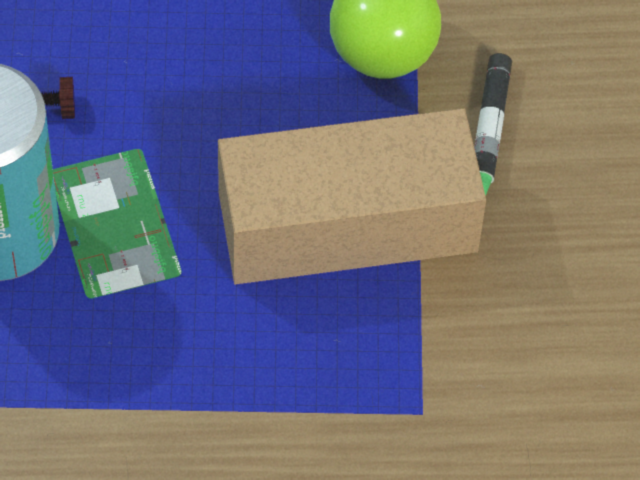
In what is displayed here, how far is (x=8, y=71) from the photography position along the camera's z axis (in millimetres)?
1314

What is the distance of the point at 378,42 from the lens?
4.662ft

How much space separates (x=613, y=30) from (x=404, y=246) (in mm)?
203

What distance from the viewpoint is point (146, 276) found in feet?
4.573

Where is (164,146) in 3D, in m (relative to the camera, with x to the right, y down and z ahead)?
(-0.088, -0.053, 1.438)

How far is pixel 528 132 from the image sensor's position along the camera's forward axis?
4.755 feet

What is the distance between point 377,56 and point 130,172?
0.502ft

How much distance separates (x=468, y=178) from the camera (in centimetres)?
136.5

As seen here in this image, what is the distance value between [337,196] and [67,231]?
15.8 cm

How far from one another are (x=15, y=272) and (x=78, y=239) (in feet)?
0.141

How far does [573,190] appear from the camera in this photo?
1430 mm

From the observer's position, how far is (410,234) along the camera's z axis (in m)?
1.377

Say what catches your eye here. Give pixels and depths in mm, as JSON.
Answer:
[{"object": "box", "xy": [350, 195], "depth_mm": 1357}]

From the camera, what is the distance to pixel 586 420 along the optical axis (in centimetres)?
135.7

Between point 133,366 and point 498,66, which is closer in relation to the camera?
point 133,366

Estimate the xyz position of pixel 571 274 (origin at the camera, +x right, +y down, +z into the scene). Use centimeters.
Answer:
(13.9, 1.9, 140.3)
